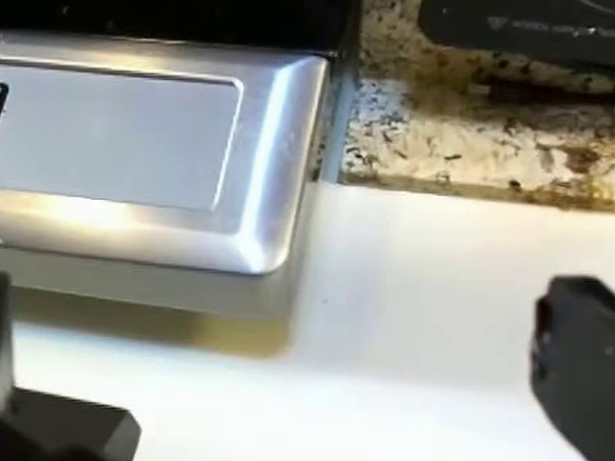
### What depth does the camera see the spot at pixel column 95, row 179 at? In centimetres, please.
63.0

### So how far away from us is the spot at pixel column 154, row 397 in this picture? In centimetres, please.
68.7

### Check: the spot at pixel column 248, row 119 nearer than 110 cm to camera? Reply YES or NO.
YES.

